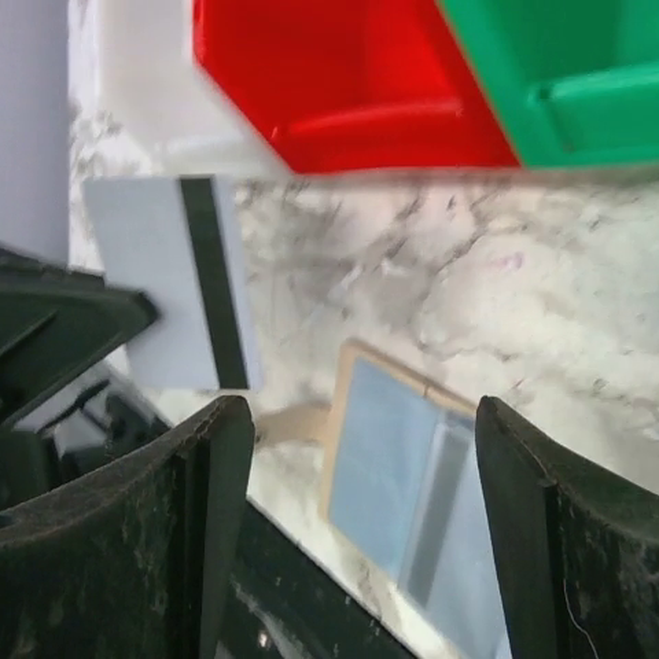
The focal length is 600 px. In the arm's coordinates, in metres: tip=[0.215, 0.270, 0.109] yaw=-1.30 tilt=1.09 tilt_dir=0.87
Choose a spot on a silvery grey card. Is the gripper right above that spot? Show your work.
Silvery grey card: pixel (162, 218)
Where the gripper would land: (562, 374)
Gap right in the picture ~ -0.091 m
Gap up in the picture ~ 0.056 m
Picture right, in the arm's axes = (cos(yaw), sin(yaw)) = (cos(-1.30), sin(-1.30)) = (0.267, -0.964)
Picture up, in the arm's axes = (-sin(yaw), cos(yaw)) = (0.964, 0.267)
Move = gap right * picture right + gap up * picture up = -0.091 * (0.267, -0.964) + 0.056 * (0.964, 0.267) = (0.030, 0.103) m
Target = tip + move = (0.215, 0.270) + (0.030, 0.103) = (0.245, 0.373) m
Length of the move = sqrt(0.030**2 + 0.103**2) = 0.107 m
Lined up (within 0.02 m)? 0.107 >= 0.02, so no
